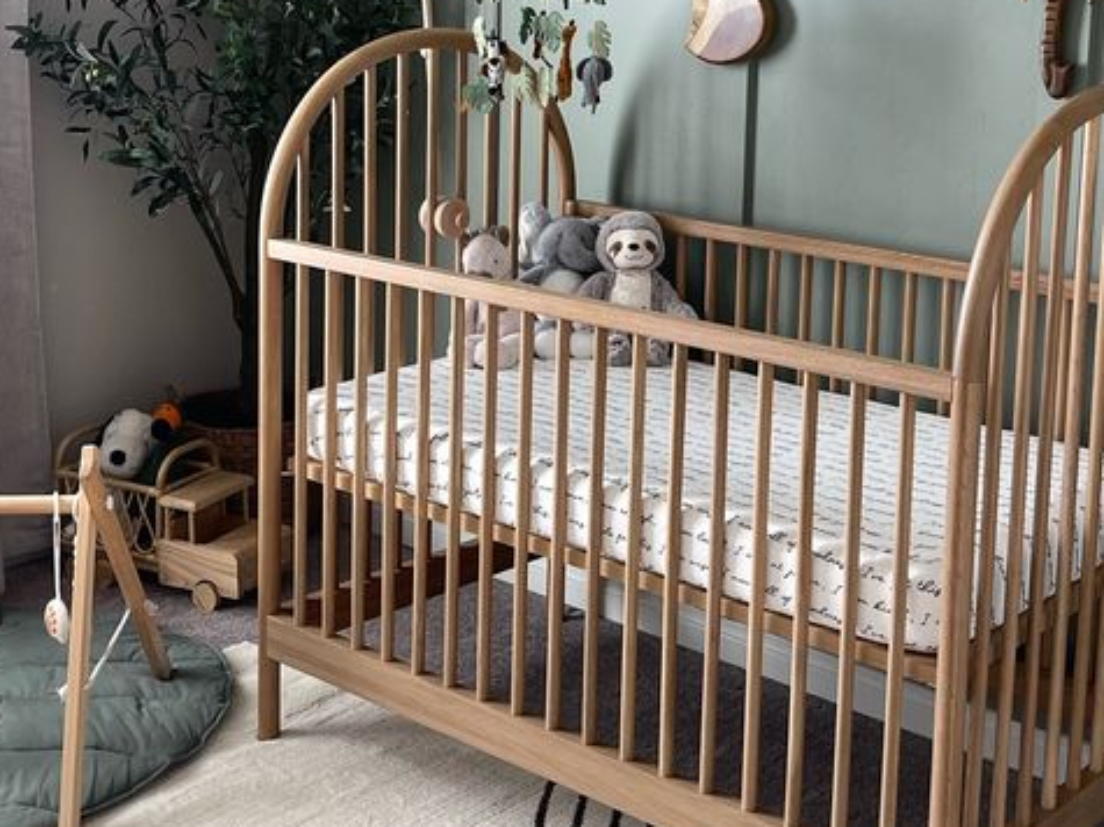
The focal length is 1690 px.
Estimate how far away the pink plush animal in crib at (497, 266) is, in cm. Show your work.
Edge pixels: (490, 228), (498, 367)
Real size ≈ 22.4 cm
Apparent size = √((498 - 490)² + (367 - 228)²) = 139 px
Distance from the camera = focal length × real size / apparent size = 1690 × 22.4 / 139 = 272.3 cm
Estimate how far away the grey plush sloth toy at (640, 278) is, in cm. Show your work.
Edge pixels: (631, 209), (630, 364)
Real size ≈ 25.0 cm
Apparent size = √((631 - 630)² + (364 - 209)²) = 155 px
Distance from the camera = focal length × real size / apparent size = 1690 × 25.0 / 155 = 272.6 cm
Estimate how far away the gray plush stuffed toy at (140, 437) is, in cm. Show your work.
Edge pixels: (98, 438), (175, 438)
Real size ≈ 14.8 cm
Apparent size = 175 - 98 = 77 px
Distance from the camera = focal length × real size / apparent size = 1690 × 14.8 / 77 = 324.8 cm
